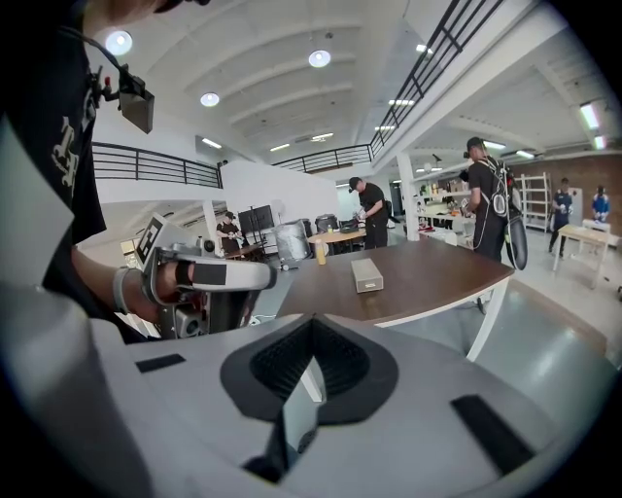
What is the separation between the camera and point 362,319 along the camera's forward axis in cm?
47.0

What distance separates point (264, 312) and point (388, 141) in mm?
4866

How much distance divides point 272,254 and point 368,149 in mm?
5324

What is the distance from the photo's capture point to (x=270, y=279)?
12.9 centimetres

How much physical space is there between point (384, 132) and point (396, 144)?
127.8 cm

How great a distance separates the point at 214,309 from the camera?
5.98 inches

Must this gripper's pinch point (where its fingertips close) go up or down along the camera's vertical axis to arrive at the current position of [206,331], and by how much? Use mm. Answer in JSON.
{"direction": "down", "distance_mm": 64}

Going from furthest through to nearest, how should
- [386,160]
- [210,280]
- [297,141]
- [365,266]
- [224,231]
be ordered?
[297,141] > [386,160] > [224,231] > [365,266] > [210,280]

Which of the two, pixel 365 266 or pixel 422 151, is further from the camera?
pixel 422 151

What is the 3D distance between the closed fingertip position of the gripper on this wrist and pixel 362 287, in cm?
57.5

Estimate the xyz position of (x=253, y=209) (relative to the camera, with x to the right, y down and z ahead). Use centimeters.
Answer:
(-187.8, -109.4, 433.2)

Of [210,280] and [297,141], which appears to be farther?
[297,141]

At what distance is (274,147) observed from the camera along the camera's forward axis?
562.1 cm

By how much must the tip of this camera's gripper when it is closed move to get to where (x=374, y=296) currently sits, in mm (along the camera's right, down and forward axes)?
(270, 168, 475)

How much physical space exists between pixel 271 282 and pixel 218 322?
10.9 cm

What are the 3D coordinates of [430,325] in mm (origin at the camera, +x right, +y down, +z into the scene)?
(1077, 746, 1039)

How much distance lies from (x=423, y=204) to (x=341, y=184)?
3288 mm

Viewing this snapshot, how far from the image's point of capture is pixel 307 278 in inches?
35.49

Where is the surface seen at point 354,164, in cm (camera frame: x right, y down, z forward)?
(158.0, -307.3, 514.3)

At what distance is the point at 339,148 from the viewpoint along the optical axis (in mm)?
5072

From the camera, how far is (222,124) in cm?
400.3

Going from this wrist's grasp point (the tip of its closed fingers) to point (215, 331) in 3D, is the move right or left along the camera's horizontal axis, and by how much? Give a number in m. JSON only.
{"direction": "left", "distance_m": 0.123}

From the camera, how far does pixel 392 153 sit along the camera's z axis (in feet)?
11.011

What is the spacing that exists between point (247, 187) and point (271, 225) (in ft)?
5.039

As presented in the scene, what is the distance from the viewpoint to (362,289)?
62.0cm

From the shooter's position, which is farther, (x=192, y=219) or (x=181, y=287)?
(x=192, y=219)

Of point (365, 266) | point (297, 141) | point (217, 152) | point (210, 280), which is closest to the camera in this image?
point (210, 280)
